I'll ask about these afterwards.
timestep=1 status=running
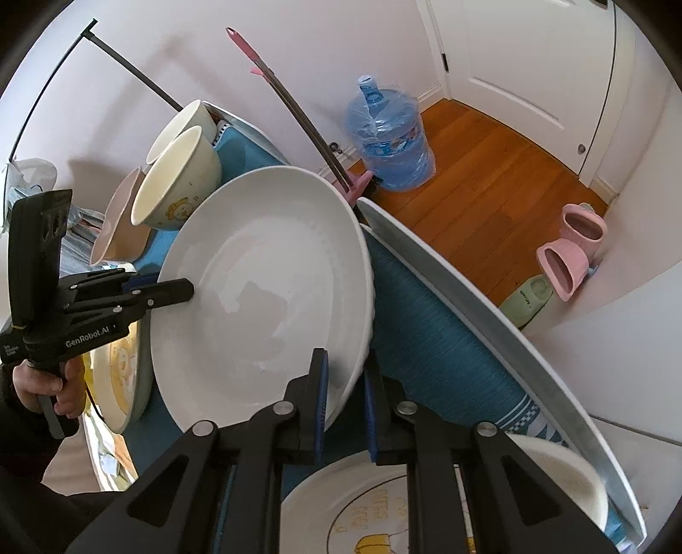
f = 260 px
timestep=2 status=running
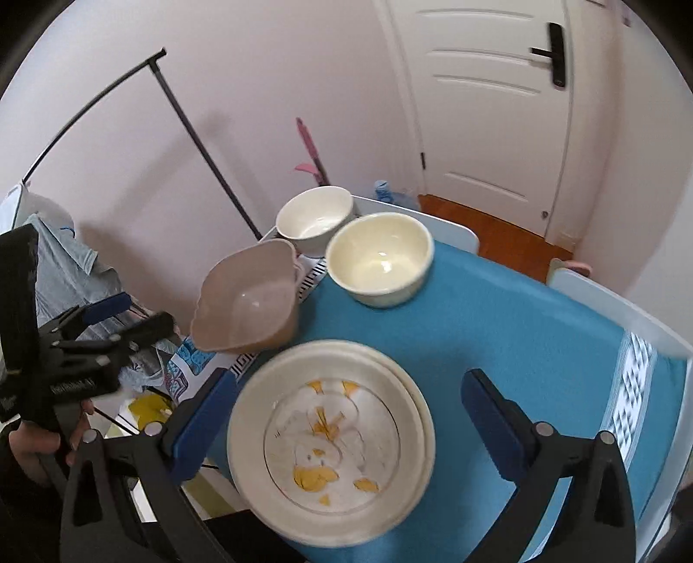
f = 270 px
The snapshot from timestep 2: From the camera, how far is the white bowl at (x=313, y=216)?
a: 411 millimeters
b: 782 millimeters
a: 411 millimeters
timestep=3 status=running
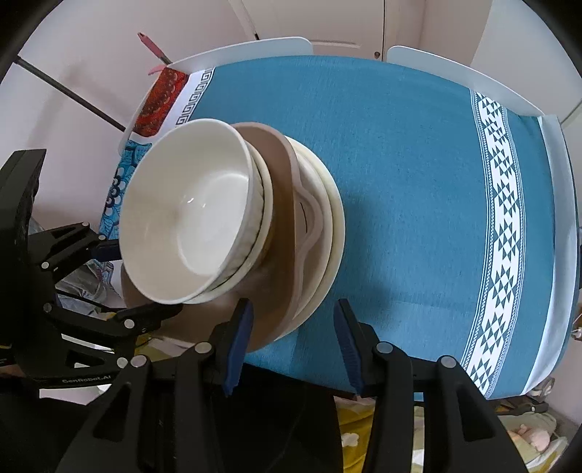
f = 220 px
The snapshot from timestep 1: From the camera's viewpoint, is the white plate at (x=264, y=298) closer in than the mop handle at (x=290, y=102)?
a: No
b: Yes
b: Yes
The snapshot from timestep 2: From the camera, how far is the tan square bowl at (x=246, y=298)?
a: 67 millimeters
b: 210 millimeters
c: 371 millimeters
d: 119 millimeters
c: 371 millimeters
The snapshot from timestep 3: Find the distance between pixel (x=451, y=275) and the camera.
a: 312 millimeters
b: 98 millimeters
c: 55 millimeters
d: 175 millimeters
d: 175 millimeters
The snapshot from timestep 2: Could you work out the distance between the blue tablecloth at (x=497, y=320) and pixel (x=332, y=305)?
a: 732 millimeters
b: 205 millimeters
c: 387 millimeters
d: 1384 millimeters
b: 205 millimeters
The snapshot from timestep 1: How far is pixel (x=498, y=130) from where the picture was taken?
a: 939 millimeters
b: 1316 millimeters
a: 939 millimeters
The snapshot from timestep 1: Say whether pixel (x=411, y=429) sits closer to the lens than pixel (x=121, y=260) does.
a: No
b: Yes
b: Yes
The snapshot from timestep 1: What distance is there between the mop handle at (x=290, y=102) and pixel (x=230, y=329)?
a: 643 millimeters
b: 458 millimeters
a: 643 millimeters
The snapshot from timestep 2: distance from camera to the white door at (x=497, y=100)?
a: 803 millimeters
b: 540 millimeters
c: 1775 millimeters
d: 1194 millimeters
a: 803 millimeters
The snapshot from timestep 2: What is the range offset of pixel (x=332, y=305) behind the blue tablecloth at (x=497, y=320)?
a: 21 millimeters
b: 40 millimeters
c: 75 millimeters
c: 75 millimeters
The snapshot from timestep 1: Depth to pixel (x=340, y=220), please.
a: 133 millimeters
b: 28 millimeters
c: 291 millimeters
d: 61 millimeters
a: 133 millimeters
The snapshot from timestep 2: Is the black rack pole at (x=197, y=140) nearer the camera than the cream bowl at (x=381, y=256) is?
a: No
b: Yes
a: No
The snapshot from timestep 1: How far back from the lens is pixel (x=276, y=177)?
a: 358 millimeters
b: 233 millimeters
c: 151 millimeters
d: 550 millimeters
c: 151 millimeters
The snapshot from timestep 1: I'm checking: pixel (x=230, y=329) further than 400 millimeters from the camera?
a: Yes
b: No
b: No
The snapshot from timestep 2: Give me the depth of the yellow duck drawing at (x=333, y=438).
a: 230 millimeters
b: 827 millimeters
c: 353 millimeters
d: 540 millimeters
a: 230 millimeters
